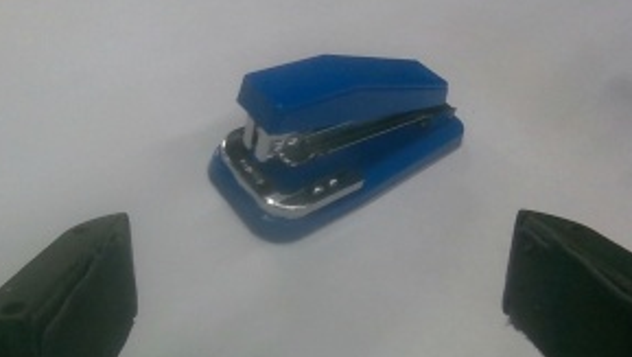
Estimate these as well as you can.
**Question:** Is the spot at pixel (340, 79) less than 10 cm away from where the picture was taken? Reply YES or NO.
**Answer:** NO

**Question:** Given the spot at pixel (368, 222) and the spot at pixel (77, 215), return the one farther from the camera.
**Answer:** The spot at pixel (368, 222)

**Question:** Distance between the spot at pixel (77, 215) and the spot at pixel (186, 119) please
Answer in cm.
**Answer:** 7.6 cm

